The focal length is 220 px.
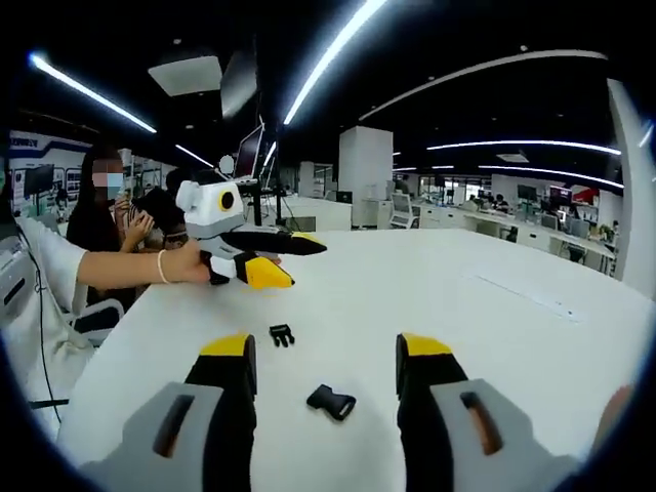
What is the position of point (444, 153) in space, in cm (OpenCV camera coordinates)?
(309.4, -241.7, 475.4)

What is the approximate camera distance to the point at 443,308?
25.3 cm

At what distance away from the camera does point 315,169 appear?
18.391 ft

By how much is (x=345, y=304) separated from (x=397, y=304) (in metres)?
0.068

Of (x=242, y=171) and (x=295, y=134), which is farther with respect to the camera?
(x=295, y=134)

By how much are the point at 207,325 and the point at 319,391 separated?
15.0 cm

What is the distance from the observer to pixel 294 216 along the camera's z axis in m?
2.163

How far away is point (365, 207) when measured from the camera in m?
4.684

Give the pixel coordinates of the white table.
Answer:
(533, 338)

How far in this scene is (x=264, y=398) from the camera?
0.124m

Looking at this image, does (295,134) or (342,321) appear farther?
(295,134)

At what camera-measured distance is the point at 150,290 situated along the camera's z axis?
25.5cm

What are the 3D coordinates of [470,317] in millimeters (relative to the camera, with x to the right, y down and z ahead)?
(185, 94, 222)

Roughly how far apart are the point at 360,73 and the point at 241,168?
2955 millimetres

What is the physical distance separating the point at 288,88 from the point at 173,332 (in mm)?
3996

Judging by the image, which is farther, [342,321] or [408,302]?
[408,302]

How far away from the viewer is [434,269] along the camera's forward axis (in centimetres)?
40.1

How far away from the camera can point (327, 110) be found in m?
4.048
